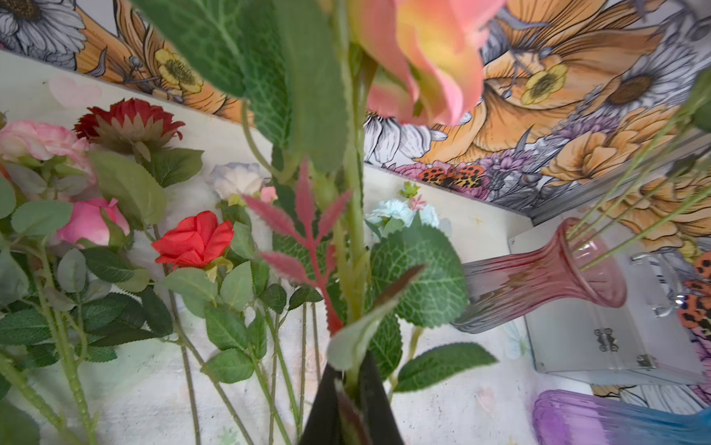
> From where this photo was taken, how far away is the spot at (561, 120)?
About 47.8 centimetres.
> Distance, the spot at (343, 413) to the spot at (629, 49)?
About 56.1 centimetres.
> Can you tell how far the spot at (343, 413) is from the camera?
About 6.8 centimetres.
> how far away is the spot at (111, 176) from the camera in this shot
About 29.5 centimetres.
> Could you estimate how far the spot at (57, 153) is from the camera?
About 26.5 centimetres.
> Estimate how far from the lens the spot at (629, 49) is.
About 37.4 centimetres.
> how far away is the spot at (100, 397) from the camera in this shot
About 24.9 centimetres.
